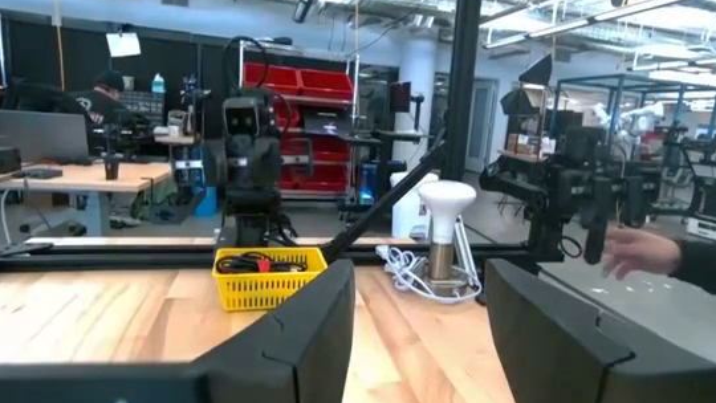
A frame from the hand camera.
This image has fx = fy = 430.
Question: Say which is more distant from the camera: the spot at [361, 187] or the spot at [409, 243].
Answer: the spot at [361, 187]

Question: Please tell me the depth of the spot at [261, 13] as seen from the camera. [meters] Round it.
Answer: 5.0m

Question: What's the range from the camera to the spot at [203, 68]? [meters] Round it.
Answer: 4.8m

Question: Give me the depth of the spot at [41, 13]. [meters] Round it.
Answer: 4.4m

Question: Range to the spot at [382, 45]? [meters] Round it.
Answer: 5.0m

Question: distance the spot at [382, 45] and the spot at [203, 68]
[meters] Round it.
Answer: 2.0m

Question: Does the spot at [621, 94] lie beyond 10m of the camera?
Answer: no

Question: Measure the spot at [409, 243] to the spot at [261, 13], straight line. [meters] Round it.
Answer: 4.8m

